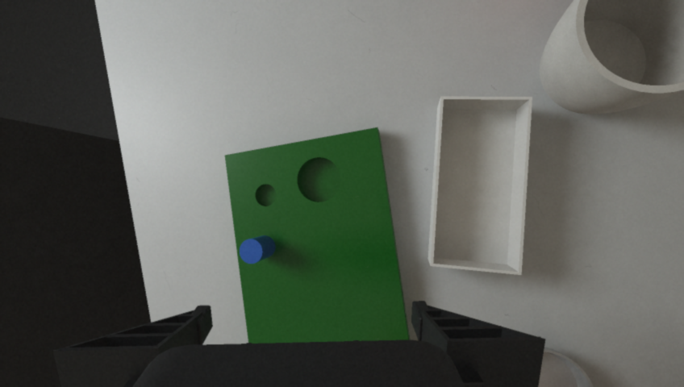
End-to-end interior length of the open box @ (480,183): 112 mm
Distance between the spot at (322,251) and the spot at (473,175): 126 mm
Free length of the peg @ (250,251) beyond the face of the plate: 24 mm
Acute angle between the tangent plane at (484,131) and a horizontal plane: 0 deg
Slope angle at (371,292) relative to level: 0 deg
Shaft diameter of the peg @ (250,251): 18 mm
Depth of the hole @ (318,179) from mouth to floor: 10 mm
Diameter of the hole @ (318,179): 34 mm
